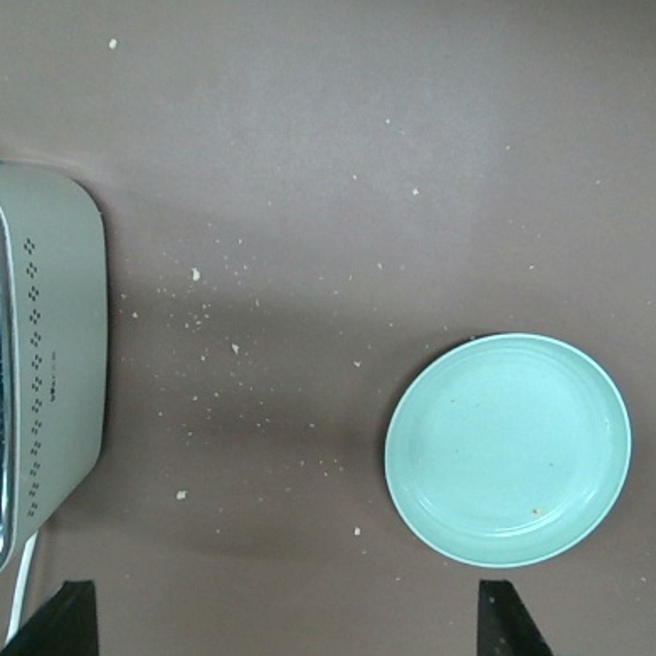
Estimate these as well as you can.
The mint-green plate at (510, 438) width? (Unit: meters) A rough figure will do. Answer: Around 0.20 meters
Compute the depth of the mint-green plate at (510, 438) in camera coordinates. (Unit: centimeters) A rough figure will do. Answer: Around 54 centimeters
